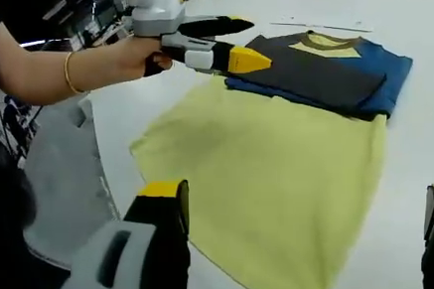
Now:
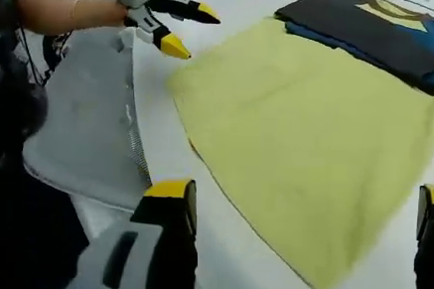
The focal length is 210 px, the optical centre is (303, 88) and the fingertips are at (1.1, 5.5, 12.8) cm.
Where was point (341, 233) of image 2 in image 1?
[306, 267]
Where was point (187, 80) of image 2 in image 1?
[146, 147]
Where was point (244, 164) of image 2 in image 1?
[210, 220]
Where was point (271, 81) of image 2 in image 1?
[219, 140]
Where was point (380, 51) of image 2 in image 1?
[315, 89]
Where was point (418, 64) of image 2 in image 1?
[353, 93]
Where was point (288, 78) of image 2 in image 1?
[233, 135]
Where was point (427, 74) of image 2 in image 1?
[362, 102]
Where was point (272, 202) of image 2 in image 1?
[240, 249]
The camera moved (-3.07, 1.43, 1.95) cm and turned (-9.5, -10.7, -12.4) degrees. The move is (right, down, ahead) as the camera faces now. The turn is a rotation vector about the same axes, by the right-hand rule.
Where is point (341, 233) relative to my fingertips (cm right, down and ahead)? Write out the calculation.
Match in image 1: (306, 267)
Lens distortion: too large to triangulate
Estimated depth ≈ 13.3 cm
Right of the camera ≈ 2.9 cm
Down from the camera ≈ 11.4 cm
Offset = (right, down, depth) − fingertips = (2.9, 11.4, 13.3) − (1.1, 5.5, 12.8) = (1.8, 5.9, 0.5) cm
Is that point where the fingertips would close? no
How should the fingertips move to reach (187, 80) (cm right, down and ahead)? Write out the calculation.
Match in image 1: (146, 147)
Lens distortion: too large to triangulate
Estimated depth ≈ 29.4 cm
Right of the camera ≈ -18.3 cm
Down from the camera ≈ -1.1 cm
Offset = (right, down, depth) − fingertips = (-18.3, -1.1, 29.4) − (1.1, 5.5, 12.8) = (-19.4, -6.6, 16.6) cm
Is that point where the fingertips would close? no
